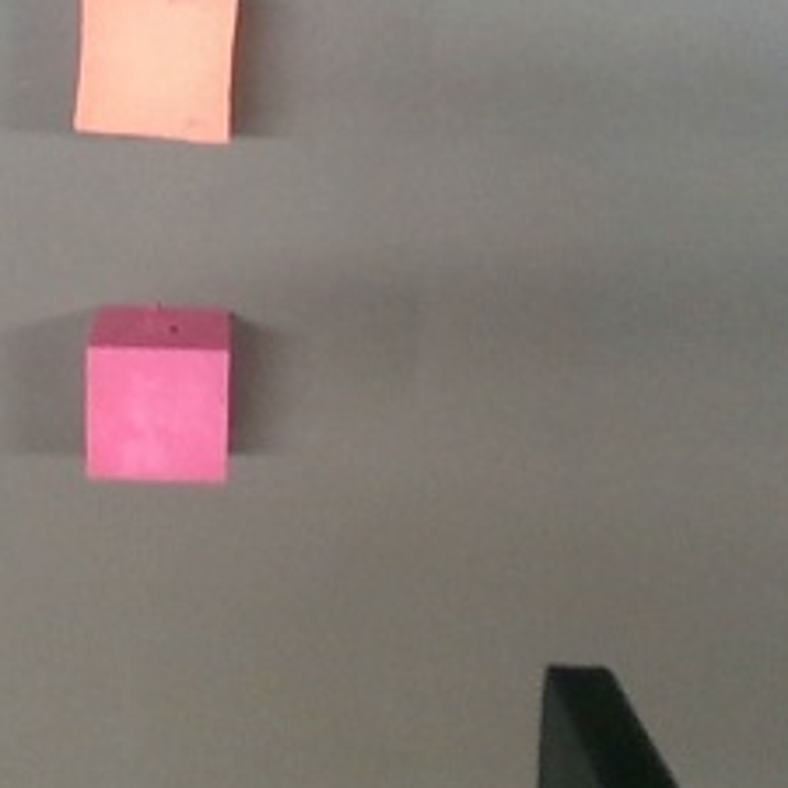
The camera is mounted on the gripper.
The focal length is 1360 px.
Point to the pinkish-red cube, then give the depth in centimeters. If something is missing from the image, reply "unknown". x=159, y=401, 57.3 centimeters
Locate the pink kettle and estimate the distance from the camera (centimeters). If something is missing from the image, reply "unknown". unknown
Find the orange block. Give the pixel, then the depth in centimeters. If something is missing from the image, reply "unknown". x=159, y=57, 54.0 centimeters
